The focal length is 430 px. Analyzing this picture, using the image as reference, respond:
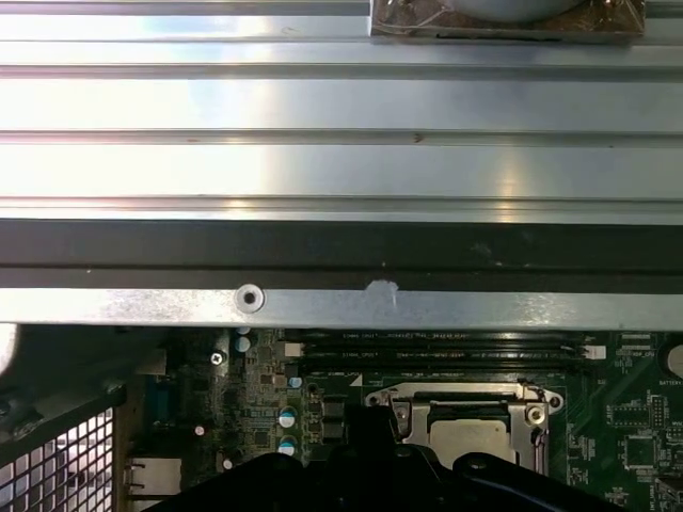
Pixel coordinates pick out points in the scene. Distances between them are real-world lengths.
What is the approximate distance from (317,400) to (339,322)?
160 millimetres

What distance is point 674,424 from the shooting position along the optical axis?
0.718 feet

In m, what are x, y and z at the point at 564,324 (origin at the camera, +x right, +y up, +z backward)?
(0.039, -0.011, -0.073)

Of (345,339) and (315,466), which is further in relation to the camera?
(345,339)

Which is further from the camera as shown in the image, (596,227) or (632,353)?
(632,353)

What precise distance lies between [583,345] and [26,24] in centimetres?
36.3

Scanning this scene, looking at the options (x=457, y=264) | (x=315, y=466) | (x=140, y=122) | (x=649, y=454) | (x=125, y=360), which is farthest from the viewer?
(x=140, y=122)

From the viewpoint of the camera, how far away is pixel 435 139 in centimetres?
25.5

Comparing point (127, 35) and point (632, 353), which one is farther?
point (127, 35)

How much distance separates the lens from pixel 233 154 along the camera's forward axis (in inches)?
9.93

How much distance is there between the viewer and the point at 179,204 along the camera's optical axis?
0.820 ft

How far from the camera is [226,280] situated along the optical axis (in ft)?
0.241

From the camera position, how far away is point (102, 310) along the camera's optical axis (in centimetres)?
7.4

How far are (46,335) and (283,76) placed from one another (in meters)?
0.204

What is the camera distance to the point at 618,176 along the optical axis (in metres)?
0.252

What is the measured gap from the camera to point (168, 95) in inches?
9.94

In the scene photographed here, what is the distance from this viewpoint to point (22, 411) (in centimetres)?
10.1

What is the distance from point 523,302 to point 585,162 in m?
0.225

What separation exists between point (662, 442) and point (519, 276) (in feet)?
0.723

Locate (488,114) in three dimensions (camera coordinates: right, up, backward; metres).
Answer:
(0.090, 0.088, -0.254)

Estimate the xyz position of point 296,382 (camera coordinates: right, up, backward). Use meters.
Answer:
(-0.021, -0.061, -0.211)

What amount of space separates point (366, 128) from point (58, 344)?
20.1cm

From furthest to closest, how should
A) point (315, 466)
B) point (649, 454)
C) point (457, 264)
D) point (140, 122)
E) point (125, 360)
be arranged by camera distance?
1. point (140, 122)
2. point (649, 454)
3. point (125, 360)
4. point (315, 466)
5. point (457, 264)
